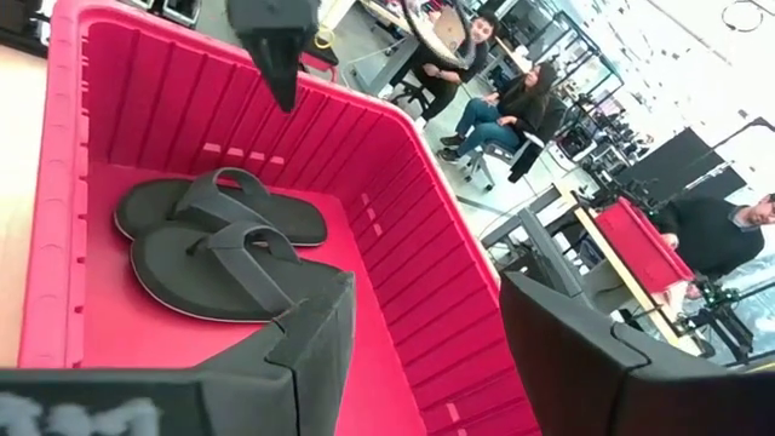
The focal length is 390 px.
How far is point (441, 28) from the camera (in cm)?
302.4
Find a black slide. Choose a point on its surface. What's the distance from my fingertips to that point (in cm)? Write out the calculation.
Where the fingertips would meet: pixel (426, 287), depth ≈ 10.9 cm
Black slide: pixel (211, 205), depth ≈ 47.1 cm
Forward = object depth − fingertip depth = 47.1 − 10.9 = 36.2 cm
Right of the fingertips ≈ -22.5 cm
Down from the fingertips ≈ -3.8 cm
Distance = √(forward² + right² + down²) = √(36.2² + (-22.5)² + (-3.8)²) = 42.8 cm
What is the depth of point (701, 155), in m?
3.50
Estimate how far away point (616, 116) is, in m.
4.39
